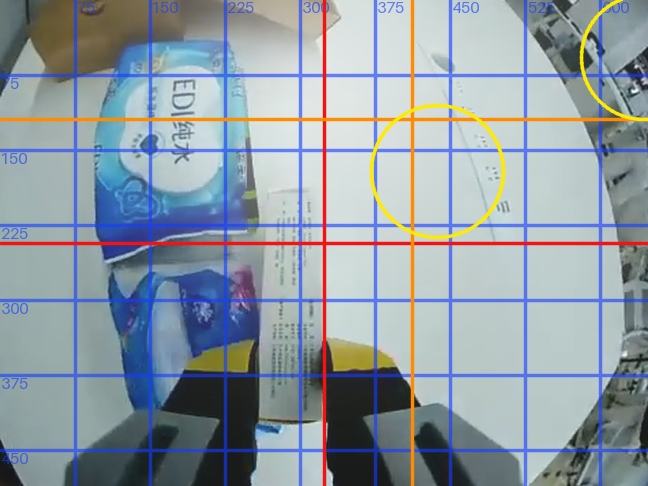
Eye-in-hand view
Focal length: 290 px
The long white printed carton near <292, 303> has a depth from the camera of 12.2 cm.
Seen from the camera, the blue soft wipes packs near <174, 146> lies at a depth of 18.0 cm.
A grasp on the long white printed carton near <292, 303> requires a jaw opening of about 2.6 cm.
